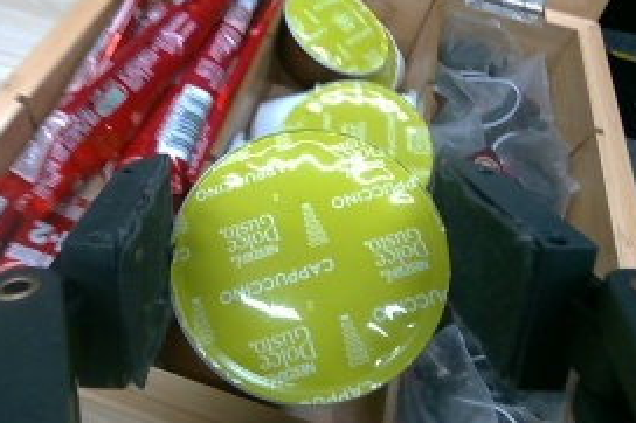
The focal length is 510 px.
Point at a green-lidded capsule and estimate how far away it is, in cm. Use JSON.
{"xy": [307, 265], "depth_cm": 8.0}
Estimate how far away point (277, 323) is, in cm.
7.8
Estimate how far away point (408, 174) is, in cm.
8.7
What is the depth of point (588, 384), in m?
0.067
